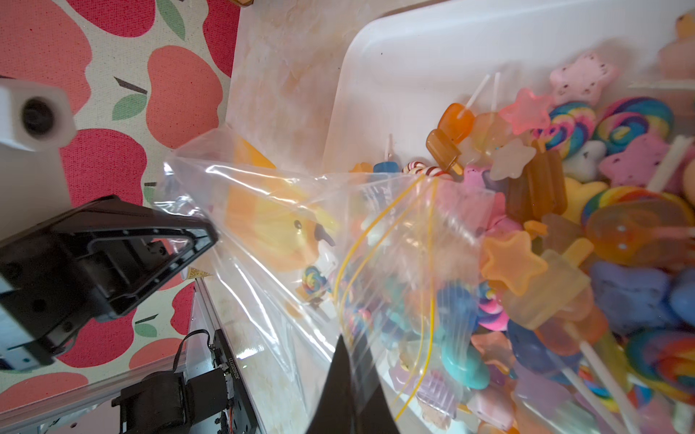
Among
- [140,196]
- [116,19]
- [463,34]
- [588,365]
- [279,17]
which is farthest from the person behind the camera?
[140,196]

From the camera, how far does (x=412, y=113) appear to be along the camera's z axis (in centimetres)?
18.6

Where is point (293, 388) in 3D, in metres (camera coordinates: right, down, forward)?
(-0.068, 0.205, 0.298)

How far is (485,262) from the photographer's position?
100mm

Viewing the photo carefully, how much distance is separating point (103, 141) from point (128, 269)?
0.463 m

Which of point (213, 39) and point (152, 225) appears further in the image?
point (213, 39)

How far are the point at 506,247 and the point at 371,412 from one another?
74 mm

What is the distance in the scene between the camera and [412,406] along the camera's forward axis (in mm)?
179

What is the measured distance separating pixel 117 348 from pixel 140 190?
382mm

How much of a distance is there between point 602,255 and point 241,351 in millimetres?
477

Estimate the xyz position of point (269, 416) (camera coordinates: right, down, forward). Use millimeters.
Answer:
(-111, 269, 340)

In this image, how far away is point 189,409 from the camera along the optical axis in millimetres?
374

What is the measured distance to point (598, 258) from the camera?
0.088 m

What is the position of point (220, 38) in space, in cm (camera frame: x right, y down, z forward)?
(-26.6, -33.0, 50.2)

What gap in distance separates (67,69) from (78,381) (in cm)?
62.9

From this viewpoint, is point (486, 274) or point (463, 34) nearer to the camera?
point (486, 274)

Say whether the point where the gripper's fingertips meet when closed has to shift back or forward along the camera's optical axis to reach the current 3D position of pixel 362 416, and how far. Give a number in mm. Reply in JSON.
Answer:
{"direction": "back", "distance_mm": 35}

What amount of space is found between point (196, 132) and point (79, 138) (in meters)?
0.180

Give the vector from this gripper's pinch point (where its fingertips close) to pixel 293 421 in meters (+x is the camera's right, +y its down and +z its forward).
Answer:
(-0.070, 0.192, 0.204)

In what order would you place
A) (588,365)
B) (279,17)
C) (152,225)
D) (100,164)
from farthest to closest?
(100,164), (279,17), (152,225), (588,365)

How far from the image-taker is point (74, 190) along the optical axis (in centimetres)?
44.3

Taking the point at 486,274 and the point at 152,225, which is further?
the point at 152,225

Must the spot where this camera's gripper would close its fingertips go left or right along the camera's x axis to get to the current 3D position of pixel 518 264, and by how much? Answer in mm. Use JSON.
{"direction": "right", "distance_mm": 64}

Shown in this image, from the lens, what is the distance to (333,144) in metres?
0.254

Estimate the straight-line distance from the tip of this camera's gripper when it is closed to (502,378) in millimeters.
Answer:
85

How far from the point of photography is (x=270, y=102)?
0.364m

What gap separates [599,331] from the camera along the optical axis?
81 millimetres
